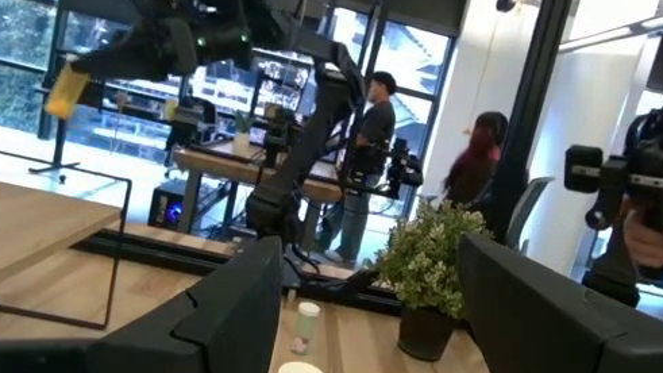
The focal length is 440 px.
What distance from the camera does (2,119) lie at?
3.893m

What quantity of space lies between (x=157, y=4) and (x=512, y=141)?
57.9 cm

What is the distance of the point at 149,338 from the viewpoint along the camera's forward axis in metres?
0.059

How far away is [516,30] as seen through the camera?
402.4 cm

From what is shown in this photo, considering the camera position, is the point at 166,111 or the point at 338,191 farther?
the point at 166,111

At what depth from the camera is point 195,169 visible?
2065 mm

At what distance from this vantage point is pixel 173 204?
2.658 m

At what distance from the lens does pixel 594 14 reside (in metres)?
3.538

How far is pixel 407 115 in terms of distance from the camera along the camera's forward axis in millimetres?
4158

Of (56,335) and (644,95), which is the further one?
(644,95)

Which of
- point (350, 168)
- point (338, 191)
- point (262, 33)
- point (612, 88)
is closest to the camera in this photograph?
point (262, 33)

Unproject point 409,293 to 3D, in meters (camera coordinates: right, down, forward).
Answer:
(0.100, 0.138, 0.564)

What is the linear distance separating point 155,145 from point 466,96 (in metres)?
2.870

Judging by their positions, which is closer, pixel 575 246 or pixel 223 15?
pixel 223 15

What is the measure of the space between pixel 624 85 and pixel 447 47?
1518 millimetres

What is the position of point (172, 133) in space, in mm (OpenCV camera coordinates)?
(-1372, -460, 3736)

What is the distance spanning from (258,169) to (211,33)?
159.3 cm

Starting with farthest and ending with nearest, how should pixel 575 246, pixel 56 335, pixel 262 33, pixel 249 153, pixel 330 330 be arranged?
pixel 575 246
pixel 249 153
pixel 330 330
pixel 262 33
pixel 56 335

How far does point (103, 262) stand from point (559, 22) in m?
0.832

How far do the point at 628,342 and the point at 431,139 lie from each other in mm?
4226

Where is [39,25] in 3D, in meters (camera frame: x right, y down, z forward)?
(-2.577, -1.424, 3.778)

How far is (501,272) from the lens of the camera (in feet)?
0.278

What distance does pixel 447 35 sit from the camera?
13.290 feet
